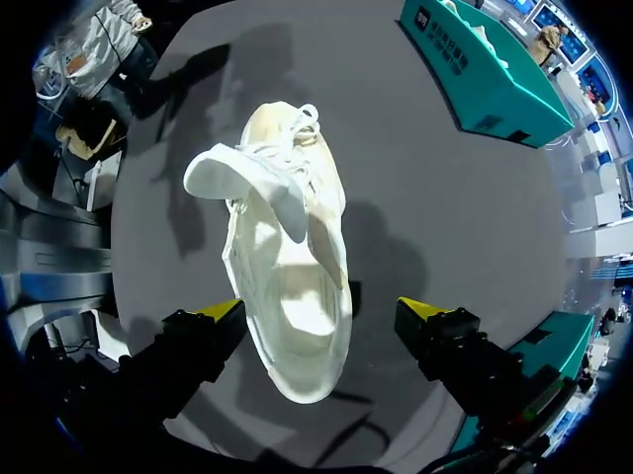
Prompt: Need depth of the spot at <321, 119> from the camera. Use mm.
Response: 256 millimeters

Prompt: Need depth of the spot at <202, 228> from the camera. Use mm.
Response: 235 millimeters

Prompt: Need depth of the spot at <495, 240> from the camera. Use mm.
Response: 238 millimeters

Prompt: Need depth of the spot at <373, 82> from the camera. Use mm.
Response: 267 millimeters

Prompt: Need depth of the spot at <180, 259> from the camera. Use mm.
Response: 230 millimeters

